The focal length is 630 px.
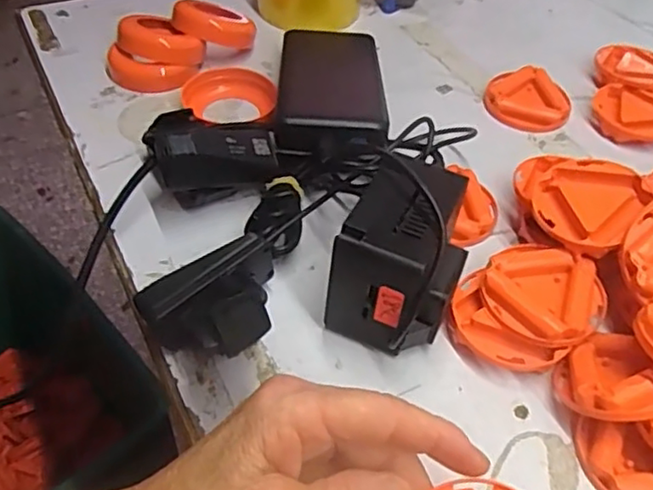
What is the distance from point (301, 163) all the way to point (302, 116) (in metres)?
0.029

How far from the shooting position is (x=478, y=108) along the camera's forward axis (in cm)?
49.7

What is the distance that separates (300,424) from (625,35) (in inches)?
20.58

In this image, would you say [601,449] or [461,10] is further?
[461,10]

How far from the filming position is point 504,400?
319mm

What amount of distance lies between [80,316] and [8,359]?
0.148 metres

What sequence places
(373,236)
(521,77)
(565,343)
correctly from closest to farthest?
(373,236) < (565,343) < (521,77)

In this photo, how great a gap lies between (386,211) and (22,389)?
1.077 meters

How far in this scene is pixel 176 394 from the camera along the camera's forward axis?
0.312 m

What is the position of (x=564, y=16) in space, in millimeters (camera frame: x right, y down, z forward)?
(225, -216, 598)

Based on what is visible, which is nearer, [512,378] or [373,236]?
[373,236]

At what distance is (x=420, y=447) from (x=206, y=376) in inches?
4.87

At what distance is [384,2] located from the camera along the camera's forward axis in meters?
0.577

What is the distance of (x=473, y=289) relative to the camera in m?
0.351

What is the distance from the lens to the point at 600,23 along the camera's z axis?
0.594 metres

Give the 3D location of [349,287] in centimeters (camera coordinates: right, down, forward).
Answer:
(1.1, 2.1, 30.9)

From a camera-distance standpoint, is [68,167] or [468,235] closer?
[468,235]

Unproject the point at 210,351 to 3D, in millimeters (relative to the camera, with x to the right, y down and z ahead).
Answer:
(-60, 55, 327)

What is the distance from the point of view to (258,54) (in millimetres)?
520

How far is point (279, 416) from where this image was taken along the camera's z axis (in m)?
0.230

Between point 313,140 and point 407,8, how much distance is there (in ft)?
0.846

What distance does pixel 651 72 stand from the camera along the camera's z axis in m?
0.500

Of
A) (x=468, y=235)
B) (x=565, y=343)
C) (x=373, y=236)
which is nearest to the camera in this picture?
(x=373, y=236)
